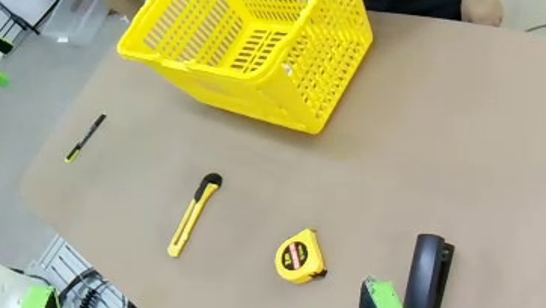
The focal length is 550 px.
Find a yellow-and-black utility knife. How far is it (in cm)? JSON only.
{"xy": [192, 216], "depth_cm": 83.2}
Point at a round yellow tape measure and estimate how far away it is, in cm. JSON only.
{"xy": [297, 255], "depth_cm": 66.8}
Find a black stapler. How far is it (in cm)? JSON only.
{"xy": [426, 278], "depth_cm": 52.3}
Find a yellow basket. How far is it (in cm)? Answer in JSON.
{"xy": [249, 24], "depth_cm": 100.3}
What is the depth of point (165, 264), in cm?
82.3
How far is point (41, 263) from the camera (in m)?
1.25
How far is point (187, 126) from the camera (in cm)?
98.1
